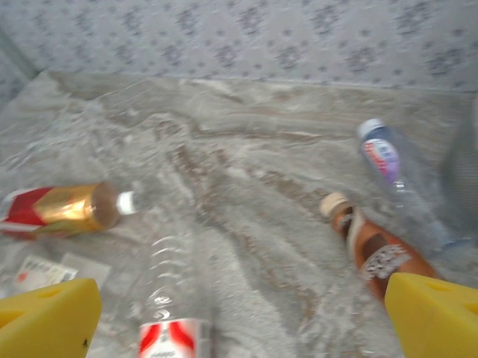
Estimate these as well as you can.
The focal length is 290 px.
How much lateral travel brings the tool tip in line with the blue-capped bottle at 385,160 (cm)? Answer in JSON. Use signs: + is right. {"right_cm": 16.7}
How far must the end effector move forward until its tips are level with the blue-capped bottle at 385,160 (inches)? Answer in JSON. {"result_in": 9.5}
